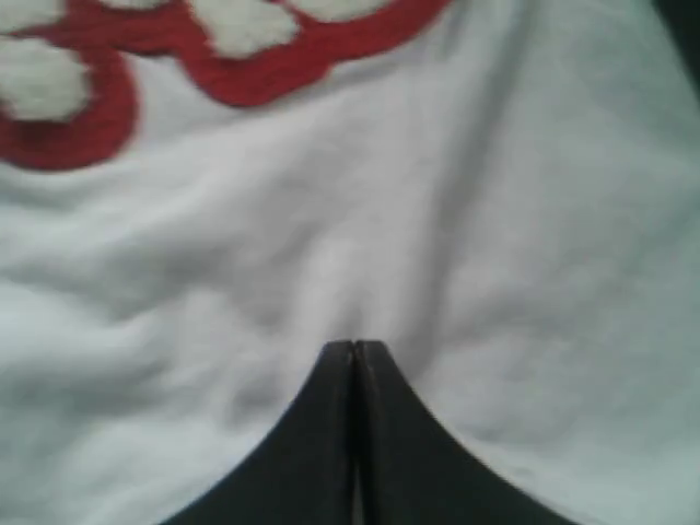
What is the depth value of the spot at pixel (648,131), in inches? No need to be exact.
It's roughly 7 inches from the lens.
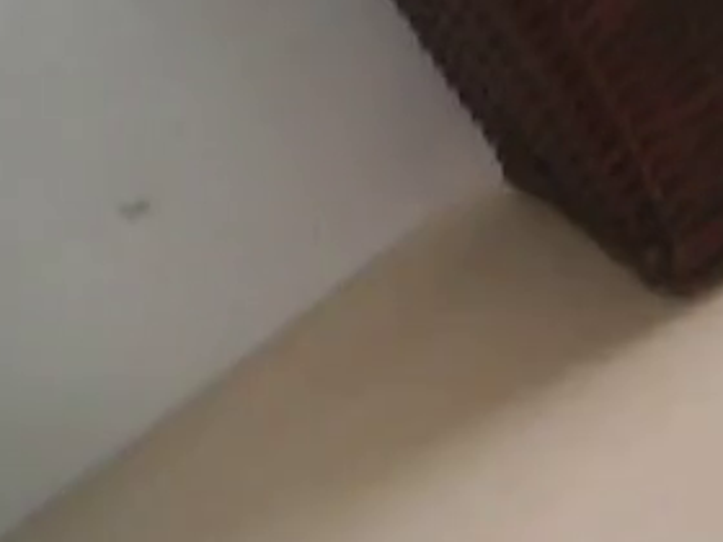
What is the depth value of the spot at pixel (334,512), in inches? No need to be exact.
It's roughly 25 inches from the lens.
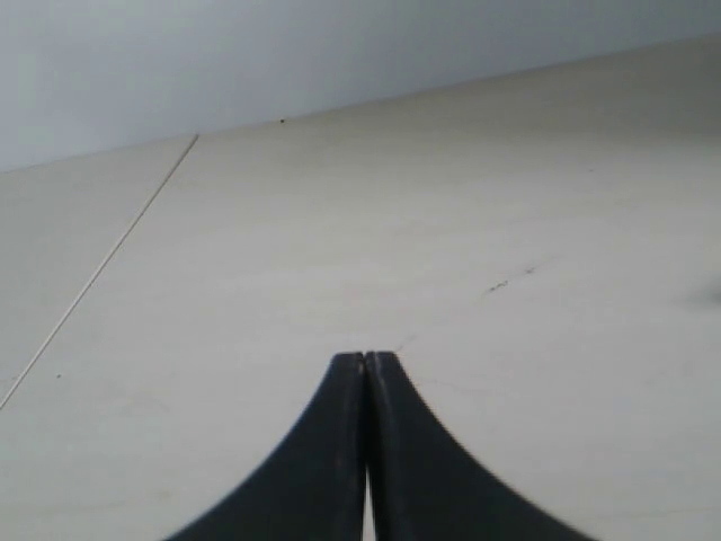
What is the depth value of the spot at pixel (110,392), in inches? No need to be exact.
It's roughly 15 inches from the lens.
